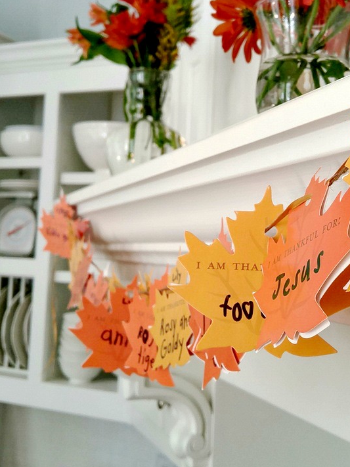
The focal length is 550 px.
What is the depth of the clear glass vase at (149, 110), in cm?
111.4
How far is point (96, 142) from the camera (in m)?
1.763
